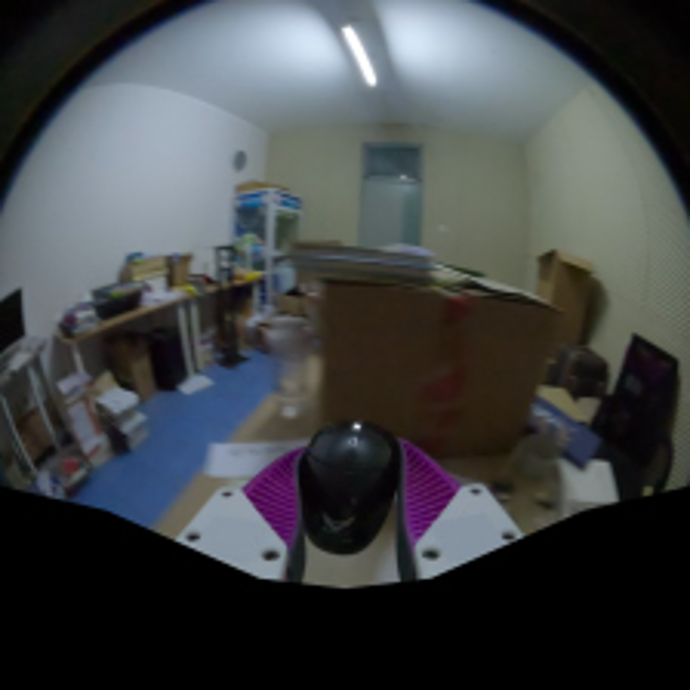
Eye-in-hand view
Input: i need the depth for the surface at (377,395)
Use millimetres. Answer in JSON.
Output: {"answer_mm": 431}
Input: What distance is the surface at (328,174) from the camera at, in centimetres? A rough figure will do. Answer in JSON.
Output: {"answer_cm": 351}
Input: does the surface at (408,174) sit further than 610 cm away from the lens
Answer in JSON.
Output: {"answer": false}
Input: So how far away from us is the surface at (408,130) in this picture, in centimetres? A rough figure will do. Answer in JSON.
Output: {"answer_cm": 300}
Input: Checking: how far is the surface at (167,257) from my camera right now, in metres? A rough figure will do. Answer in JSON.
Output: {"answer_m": 2.02}
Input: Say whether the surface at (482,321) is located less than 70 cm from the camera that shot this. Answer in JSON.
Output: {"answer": true}
